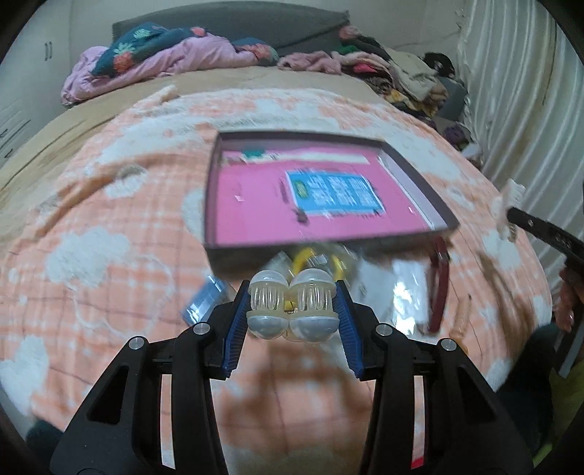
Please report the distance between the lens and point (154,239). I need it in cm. ~20.8 cm
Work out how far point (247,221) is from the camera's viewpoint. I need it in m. ~0.241 m
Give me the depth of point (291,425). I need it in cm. ~12.3 cm
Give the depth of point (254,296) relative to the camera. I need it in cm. ~10.8 cm
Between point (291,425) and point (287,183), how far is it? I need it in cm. ~26.8 cm
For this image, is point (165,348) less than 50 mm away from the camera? no
